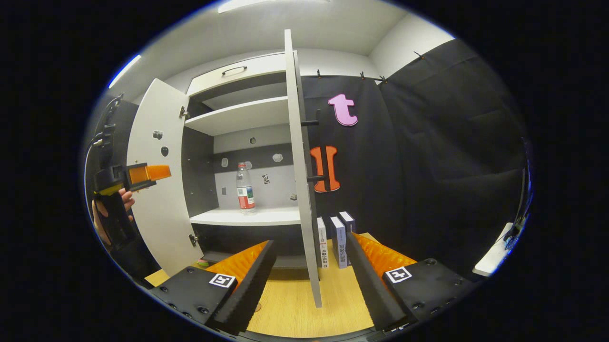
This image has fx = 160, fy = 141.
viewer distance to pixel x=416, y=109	0.740 meters
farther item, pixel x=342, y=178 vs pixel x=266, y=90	pixel x=342, y=178
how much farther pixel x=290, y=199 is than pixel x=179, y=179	0.331 meters
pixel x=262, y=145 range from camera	0.801 meters
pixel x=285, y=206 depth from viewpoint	0.736 meters
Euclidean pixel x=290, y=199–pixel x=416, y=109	1.072 meters
